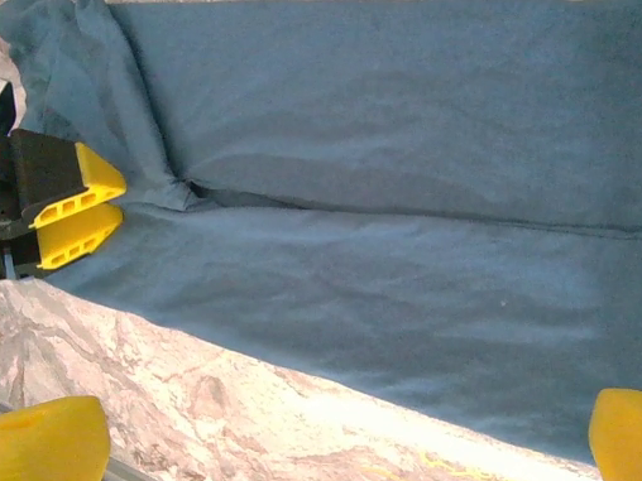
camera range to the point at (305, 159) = 293 mm.
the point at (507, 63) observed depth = 233 mm.
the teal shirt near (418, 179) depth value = 257 mm.
